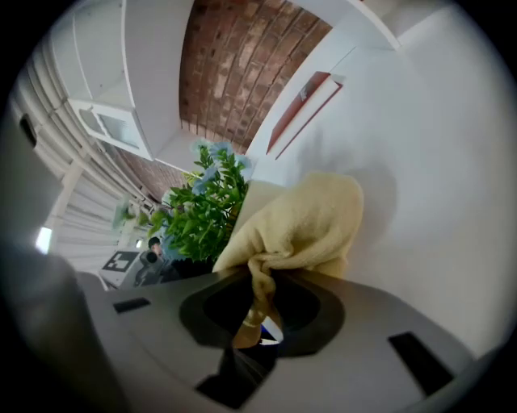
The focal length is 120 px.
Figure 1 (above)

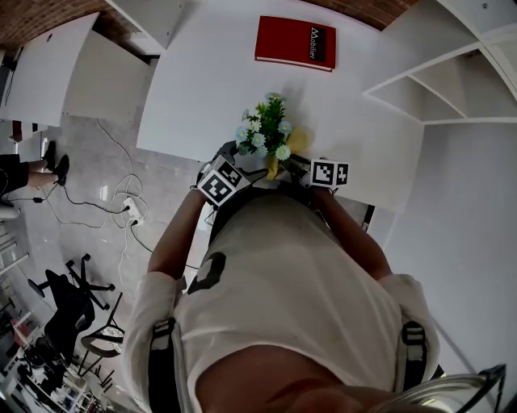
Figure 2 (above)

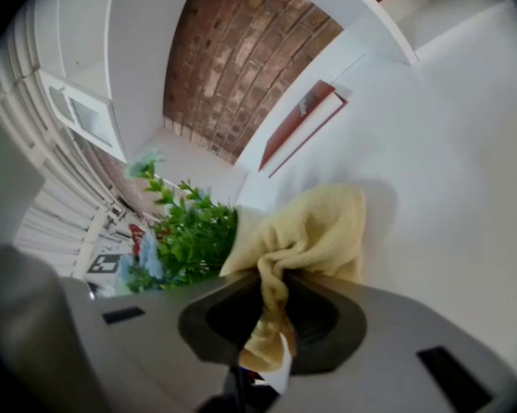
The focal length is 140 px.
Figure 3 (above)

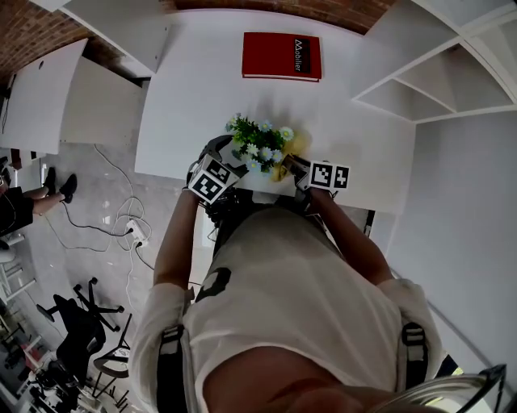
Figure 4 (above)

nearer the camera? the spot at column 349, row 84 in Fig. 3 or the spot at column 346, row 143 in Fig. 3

The spot at column 346, row 143 in Fig. 3

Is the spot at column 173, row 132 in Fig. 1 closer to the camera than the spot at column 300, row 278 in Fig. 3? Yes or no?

No

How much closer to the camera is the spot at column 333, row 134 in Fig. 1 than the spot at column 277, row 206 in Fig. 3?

0.110 m

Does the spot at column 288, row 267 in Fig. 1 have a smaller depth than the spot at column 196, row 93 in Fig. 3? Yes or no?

Yes

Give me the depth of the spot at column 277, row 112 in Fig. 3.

0.414 m

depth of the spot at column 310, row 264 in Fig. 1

0.088 m

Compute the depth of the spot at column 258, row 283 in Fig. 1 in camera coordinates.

0.087 m

